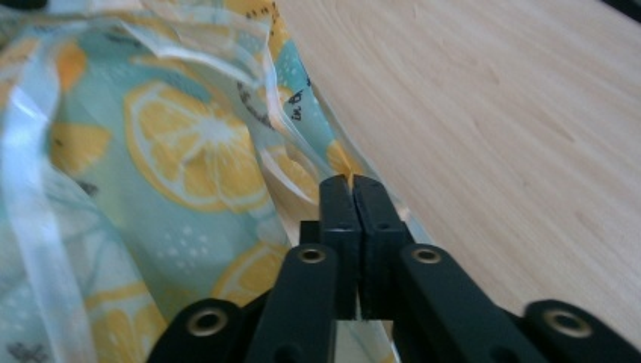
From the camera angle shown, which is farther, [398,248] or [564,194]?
[564,194]

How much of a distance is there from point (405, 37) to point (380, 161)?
136 mm

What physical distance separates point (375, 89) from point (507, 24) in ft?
0.538

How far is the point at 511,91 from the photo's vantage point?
26.7 cm

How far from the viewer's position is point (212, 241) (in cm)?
17.7

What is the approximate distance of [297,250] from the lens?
0.239 ft

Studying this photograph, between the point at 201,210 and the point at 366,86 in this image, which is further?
the point at 366,86

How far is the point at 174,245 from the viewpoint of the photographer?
6.88 inches

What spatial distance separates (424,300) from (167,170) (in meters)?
0.172

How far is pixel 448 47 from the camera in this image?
28.8 centimetres

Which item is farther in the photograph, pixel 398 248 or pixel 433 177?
pixel 433 177

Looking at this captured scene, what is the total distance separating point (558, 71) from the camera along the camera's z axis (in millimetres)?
283

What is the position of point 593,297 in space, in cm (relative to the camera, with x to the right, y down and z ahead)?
(16.0, 6.8, 19.0)

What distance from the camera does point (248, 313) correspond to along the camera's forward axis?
6.0 centimetres

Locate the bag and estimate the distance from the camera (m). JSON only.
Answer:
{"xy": [182, 144], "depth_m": 0.194}

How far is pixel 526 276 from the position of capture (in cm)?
19.3

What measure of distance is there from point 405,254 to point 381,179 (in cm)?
15.1

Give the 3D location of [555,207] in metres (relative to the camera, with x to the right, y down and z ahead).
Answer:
(0.157, 0.018, 0.217)
